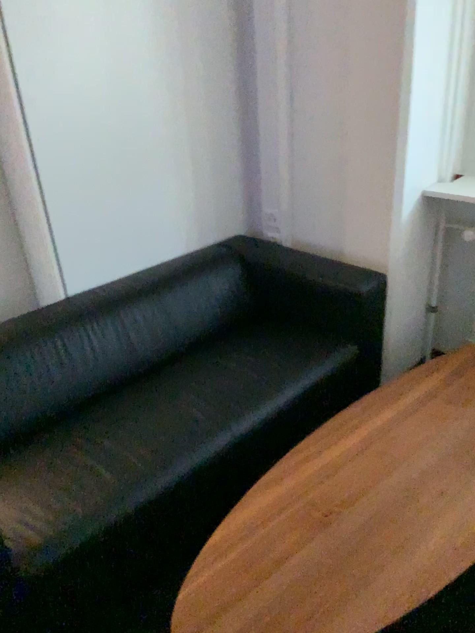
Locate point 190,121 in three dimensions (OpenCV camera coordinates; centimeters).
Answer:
(-20, -81, 227)

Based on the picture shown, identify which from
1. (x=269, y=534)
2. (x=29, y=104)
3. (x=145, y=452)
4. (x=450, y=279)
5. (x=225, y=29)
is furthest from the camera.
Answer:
(x=450, y=279)

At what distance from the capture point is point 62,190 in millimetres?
1958

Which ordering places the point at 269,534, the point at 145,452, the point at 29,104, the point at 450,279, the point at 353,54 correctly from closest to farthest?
the point at 269,534 < the point at 145,452 < the point at 29,104 < the point at 353,54 < the point at 450,279

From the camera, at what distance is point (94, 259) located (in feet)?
7.03

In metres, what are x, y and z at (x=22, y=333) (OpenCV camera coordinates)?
(-0.74, 0.08, 1.83)

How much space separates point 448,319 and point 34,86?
2.06 m

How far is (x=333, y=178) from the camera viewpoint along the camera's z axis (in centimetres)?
231

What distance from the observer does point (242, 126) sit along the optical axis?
2.50 meters

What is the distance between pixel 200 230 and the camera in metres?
2.49

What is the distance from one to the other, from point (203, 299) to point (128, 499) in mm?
983

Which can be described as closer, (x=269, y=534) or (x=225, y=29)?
(x=269, y=534)

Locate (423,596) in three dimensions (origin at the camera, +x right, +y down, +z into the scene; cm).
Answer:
(40, 62, 115)

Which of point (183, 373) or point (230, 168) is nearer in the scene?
point (183, 373)

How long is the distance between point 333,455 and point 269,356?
1.84ft

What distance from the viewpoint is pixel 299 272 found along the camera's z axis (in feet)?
7.35

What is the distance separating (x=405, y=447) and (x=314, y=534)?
0.43 meters

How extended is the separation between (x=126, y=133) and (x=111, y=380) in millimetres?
956

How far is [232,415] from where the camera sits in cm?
174

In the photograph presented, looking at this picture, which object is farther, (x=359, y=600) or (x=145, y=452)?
(x=145, y=452)

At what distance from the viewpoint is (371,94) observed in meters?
2.02

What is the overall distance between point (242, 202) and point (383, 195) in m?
0.78

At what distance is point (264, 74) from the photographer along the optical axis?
2373mm
